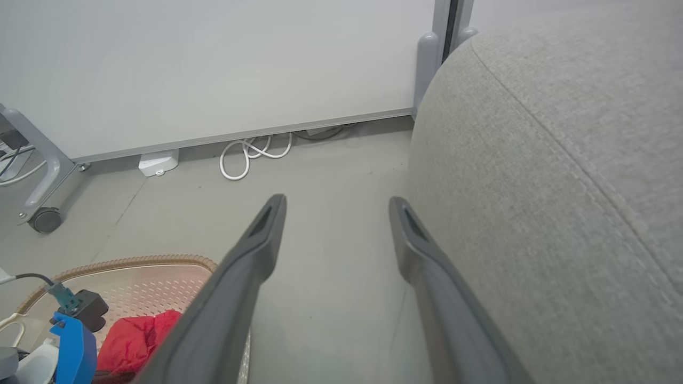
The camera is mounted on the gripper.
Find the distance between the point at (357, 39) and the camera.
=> roughly 49.4 cm
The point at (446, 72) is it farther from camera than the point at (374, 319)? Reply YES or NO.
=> NO
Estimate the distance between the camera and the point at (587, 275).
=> roughly 10.3 cm
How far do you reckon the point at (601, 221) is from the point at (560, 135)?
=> roughly 5.2 cm
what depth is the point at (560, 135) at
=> roughly 13.4 cm
